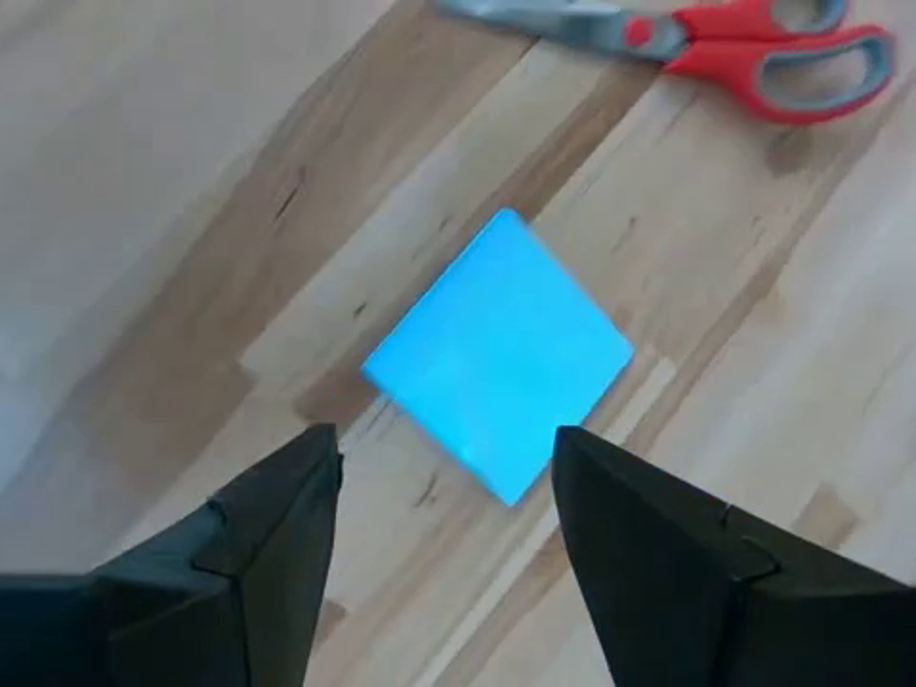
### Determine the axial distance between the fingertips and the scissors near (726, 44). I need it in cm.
17 cm

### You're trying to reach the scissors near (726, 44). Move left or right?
right

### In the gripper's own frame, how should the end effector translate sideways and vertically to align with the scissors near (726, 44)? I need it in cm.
right 12 cm, up 9 cm

